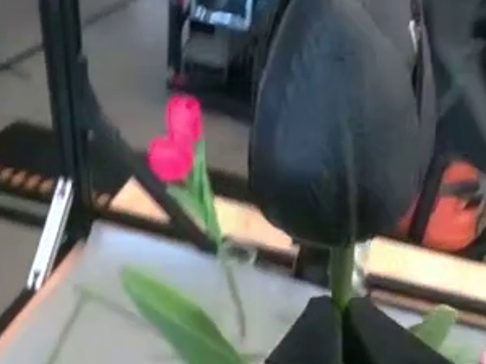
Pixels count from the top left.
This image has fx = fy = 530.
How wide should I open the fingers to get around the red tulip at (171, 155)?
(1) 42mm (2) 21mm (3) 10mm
1
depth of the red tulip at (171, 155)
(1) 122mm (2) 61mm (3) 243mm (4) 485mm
4
